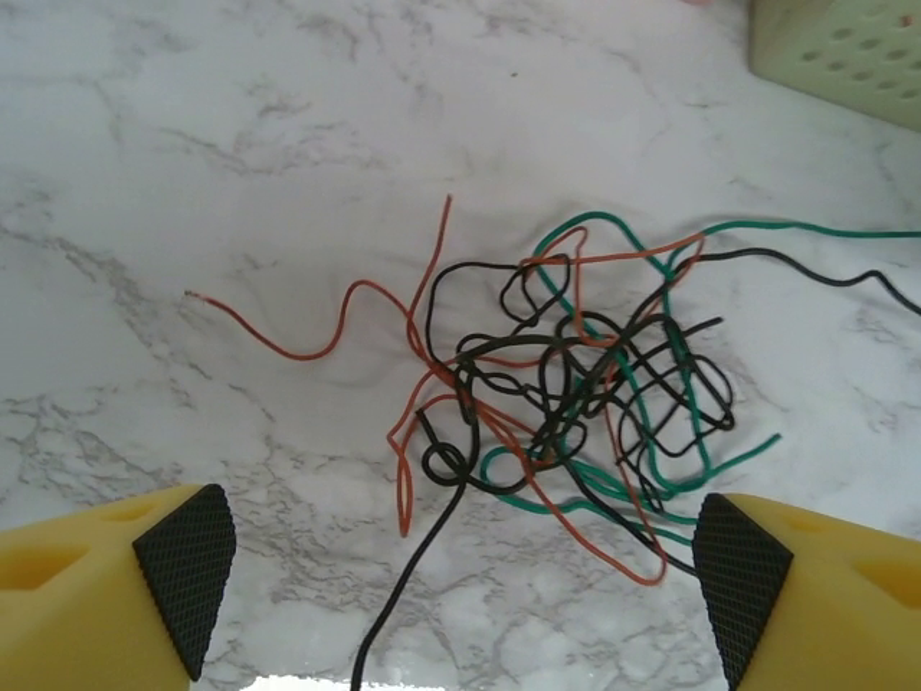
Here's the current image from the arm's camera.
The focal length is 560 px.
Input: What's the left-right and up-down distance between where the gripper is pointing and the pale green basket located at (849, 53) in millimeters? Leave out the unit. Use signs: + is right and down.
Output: 169, -65
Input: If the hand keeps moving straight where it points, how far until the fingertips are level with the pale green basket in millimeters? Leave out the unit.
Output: 213
